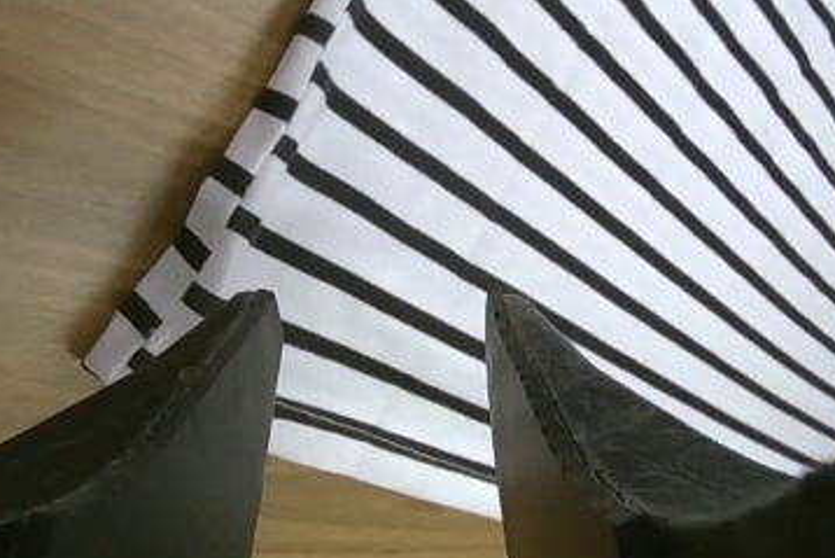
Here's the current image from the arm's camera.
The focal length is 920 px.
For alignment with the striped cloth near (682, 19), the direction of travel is right.
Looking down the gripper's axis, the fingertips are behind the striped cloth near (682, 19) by 14.8 cm.
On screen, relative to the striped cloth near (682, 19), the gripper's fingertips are lower.
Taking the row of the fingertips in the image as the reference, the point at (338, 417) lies below it.
